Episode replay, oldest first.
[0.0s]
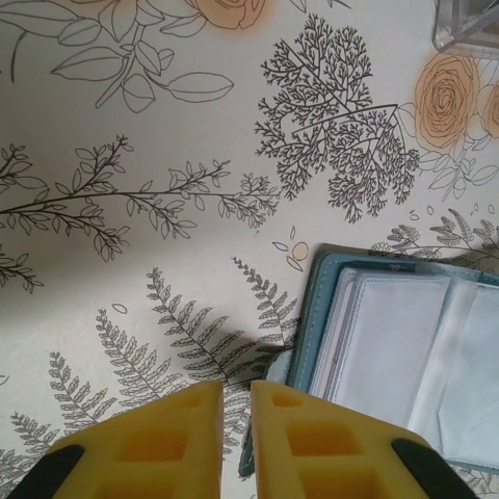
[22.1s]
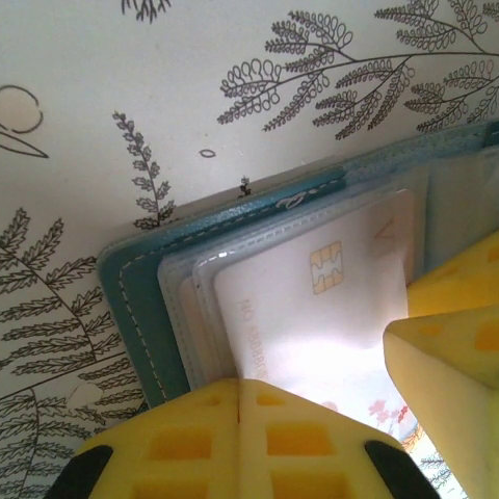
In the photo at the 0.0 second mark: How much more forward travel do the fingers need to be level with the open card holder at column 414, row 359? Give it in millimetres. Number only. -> 76
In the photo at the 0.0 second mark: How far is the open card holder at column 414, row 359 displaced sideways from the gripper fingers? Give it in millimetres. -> right 83
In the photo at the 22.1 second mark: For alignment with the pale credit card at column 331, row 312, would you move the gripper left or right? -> right
